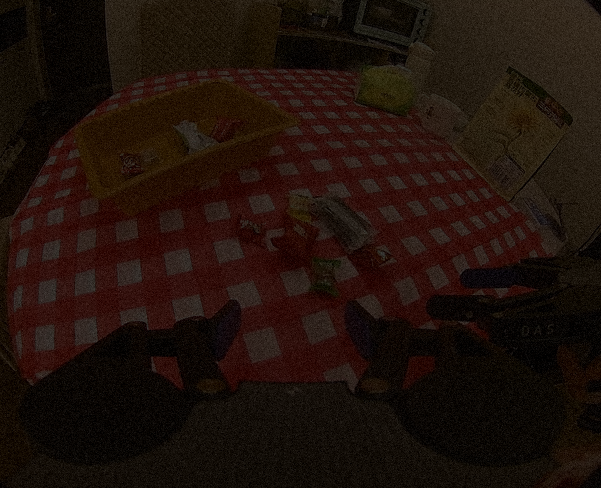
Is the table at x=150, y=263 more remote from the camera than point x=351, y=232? no
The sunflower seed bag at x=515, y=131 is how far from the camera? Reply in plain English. The sunflower seed bag at x=515, y=131 is at a depth of 43 centimeters.
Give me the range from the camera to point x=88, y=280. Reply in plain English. The estimated depth of point x=88, y=280 from the camera is 24 centimeters.
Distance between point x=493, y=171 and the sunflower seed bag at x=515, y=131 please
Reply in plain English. Point x=493, y=171 and the sunflower seed bag at x=515, y=131 are 11 centimeters apart.
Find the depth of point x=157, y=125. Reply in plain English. From the viewpoint of this photo, point x=157, y=125 is 40 centimeters away.
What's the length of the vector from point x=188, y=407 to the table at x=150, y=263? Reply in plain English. Between point x=188, y=407 and the table at x=150, y=263, the distance is 25 centimeters.
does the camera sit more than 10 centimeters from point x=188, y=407 no
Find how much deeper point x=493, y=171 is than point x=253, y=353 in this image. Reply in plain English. Taking point x=253, y=353 as the reference, point x=493, y=171 is farther away by 26 centimeters.
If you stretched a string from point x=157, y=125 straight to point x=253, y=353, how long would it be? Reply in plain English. Measured point to point, point x=157, y=125 and point x=253, y=353 are 38 centimeters apart.
